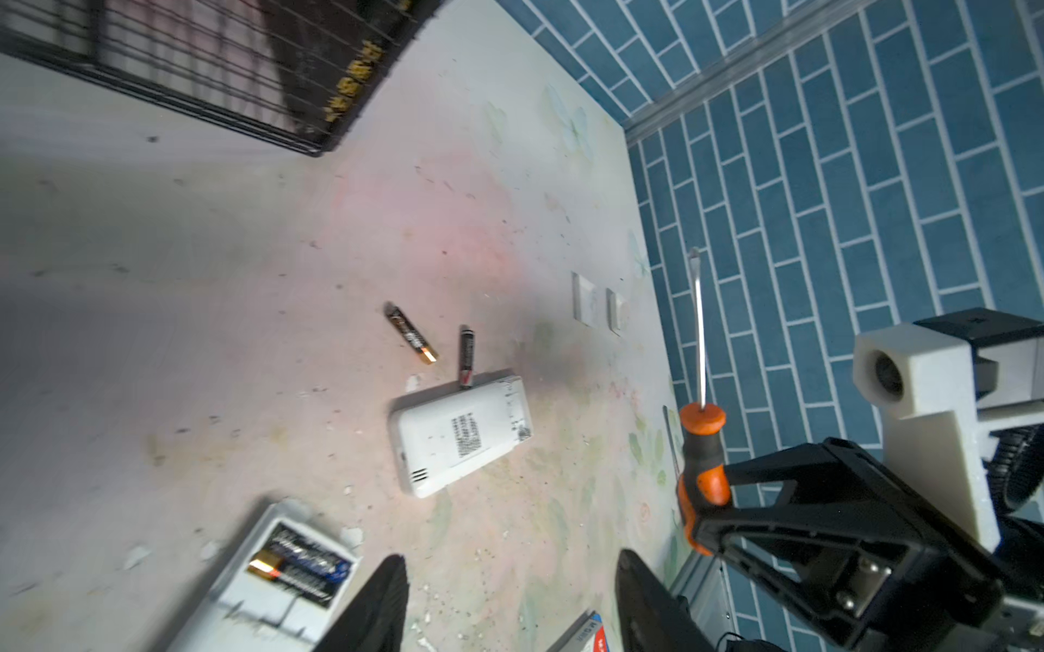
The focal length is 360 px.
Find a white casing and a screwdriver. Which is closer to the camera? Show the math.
White casing: at (433, 465), depth ≈ 23.5 cm
Screwdriver: at (704, 494), depth ≈ 16.8 cm
Compare the depths: 16.8 < 23.5
Answer: screwdriver
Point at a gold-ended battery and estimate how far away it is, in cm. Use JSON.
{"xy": [393, 313], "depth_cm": 24.6}
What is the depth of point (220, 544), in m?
0.166
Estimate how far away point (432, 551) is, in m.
0.243
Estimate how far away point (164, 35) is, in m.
0.181
